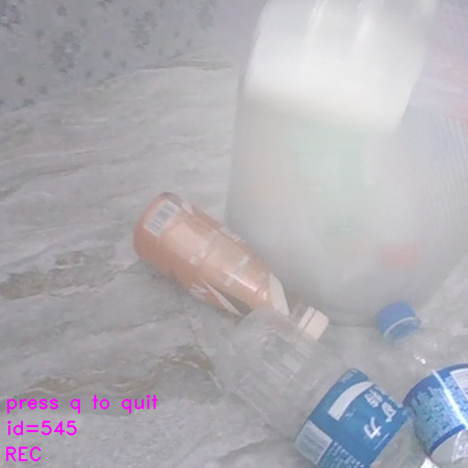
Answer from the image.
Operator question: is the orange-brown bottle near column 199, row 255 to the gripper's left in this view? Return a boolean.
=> true
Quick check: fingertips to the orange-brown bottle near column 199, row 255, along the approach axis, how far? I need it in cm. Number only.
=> 28.6
